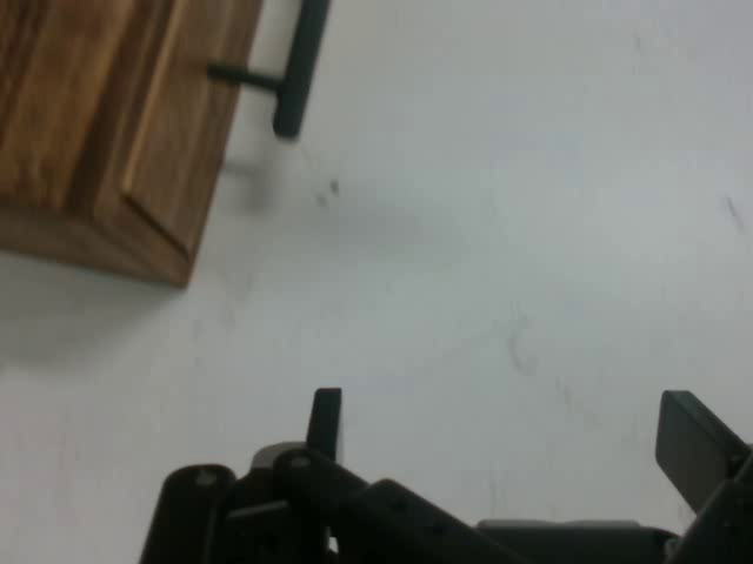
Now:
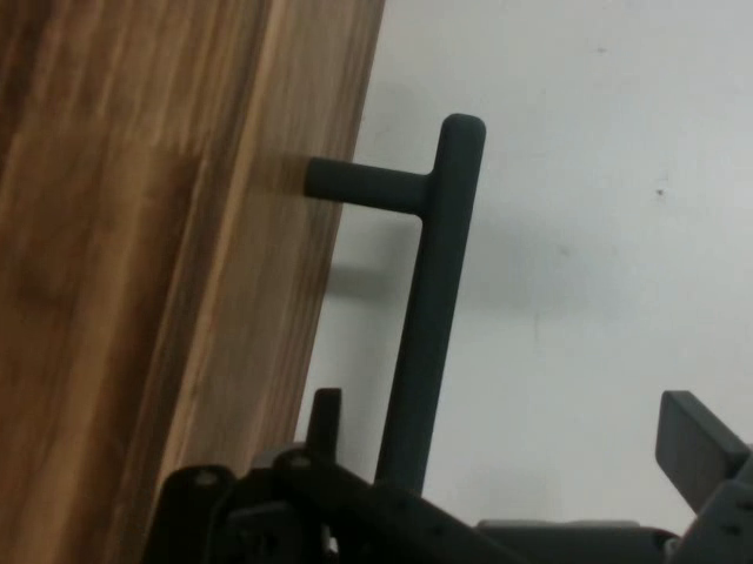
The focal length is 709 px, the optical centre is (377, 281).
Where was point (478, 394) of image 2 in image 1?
[364, 54]
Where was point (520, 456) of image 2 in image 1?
[388, 88]
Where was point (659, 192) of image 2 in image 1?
out of view
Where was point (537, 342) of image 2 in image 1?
[401, 26]
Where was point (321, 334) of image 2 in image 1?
[267, 22]
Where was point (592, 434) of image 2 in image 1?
[430, 75]
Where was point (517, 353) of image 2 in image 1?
[389, 32]
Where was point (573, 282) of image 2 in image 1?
out of view
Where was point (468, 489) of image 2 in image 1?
[356, 106]
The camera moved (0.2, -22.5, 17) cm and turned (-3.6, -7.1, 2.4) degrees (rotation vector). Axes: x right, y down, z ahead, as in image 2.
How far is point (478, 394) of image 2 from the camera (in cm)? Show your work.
In image 1: (364, 54)
Lens distortion: small
Without the rotation = (364, 54) rotated by (3.6, 7.1, -2.4) degrees = (442, 1)
Disparity in y = 1 - 394 = -393 px
Pixels from centre = 1 - 281 = -280 px
Depth = (focal length * move down - pixels from centre * move ahead) / disparity = (709 * (-22.5) - (-280) * 17) / (-393) = (-15952.5 - (-4760)) / (-393) = -11192.5 / (-393) = 28.5 cm
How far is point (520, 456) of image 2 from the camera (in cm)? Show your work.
In image 1: (388, 88)
Lens distortion: small
Without the rotation = (388, 88) rotated by (3.6, 7.1, -2.4) degrees = (468, 35)
Disparity in y = 35 - 456 = -421 px
Pixels from centre = 35 - 281 = -246 px
Depth = (focal length * move down - pixels from centre * move ahead) / disparity = (709 * (-22.5) - (-246) * 17) / (-421) = (-15952.5 - (-4182)) / (-421) = -11770.5 / (-421) = 28.0 cm
